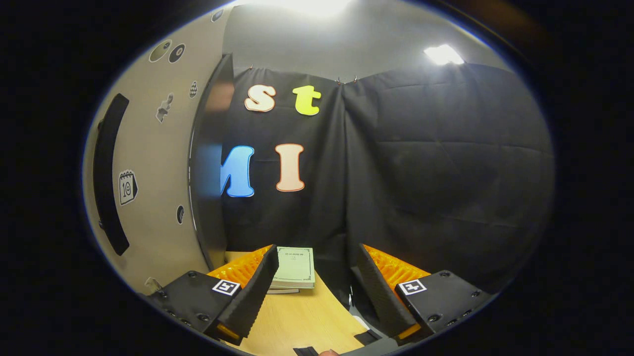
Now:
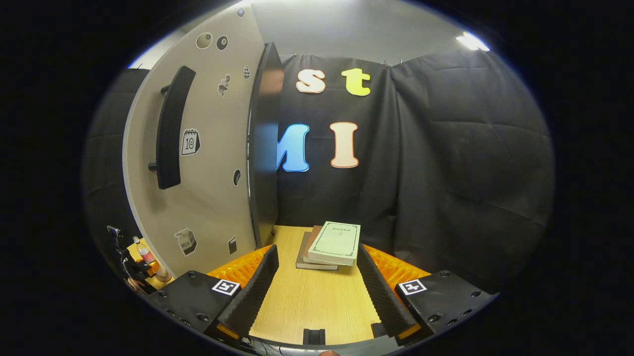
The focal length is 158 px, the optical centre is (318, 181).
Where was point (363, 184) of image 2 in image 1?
[310, 206]
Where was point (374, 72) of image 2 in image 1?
[326, 90]
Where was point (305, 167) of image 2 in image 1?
[250, 192]
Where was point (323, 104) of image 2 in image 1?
[270, 124]
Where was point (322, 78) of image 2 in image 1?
[272, 95]
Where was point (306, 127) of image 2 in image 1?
[251, 149]
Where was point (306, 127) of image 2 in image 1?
[251, 150]
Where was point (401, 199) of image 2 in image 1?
[349, 218]
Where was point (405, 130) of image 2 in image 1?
[351, 151]
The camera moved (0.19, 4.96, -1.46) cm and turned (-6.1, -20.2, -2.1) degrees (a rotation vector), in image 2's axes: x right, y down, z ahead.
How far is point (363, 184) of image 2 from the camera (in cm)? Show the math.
Same point in image 1: (310, 206)
Lens distortion: small
Without the rotation = (310, 206) rotated by (6.1, 20.2, 2.1) degrees = (366, 190)
Shift in y = 190 - 184 = 6 px, too small to triangulate
Estimated depth ≈ 80.9 cm
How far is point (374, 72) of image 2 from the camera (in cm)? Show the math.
Same point in image 1: (326, 90)
Lens distortion: too large to triangulate
Estimated depth ≈ 75.4 cm
